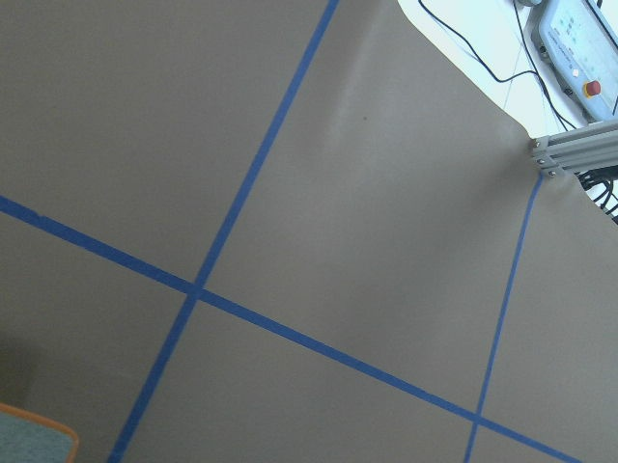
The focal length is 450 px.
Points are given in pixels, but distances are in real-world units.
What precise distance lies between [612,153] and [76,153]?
62.8 cm

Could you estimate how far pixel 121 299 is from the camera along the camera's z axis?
35.6 cm

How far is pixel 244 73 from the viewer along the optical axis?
1.396ft

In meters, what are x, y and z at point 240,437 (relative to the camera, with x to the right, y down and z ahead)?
(-0.061, 0.183, 0.400)

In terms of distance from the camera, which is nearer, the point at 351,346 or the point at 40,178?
the point at 40,178

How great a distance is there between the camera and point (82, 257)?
0.344 metres

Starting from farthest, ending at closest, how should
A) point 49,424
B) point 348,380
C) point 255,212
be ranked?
point 348,380 > point 255,212 > point 49,424

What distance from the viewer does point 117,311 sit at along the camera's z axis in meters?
0.354

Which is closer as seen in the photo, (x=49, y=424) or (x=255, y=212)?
(x=49, y=424)

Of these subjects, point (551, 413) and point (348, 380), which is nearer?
point (348, 380)

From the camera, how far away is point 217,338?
39.5cm

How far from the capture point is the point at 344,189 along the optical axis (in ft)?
1.566

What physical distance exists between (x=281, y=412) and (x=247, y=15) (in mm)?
380

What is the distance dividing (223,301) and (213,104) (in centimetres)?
17.9

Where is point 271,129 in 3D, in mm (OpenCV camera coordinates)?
(-36, -101, 437)

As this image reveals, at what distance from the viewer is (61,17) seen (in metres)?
0.347

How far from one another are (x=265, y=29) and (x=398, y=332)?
0.349 metres

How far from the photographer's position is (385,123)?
514 millimetres

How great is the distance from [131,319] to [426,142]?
386mm

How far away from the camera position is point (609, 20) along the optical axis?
103.8 centimetres

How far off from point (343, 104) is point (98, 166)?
0.839 feet

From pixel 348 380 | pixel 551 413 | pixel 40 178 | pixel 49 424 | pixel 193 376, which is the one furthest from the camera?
pixel 551 413

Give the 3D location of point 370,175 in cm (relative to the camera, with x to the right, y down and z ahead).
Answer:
(6.8, -6.5, 49.7)
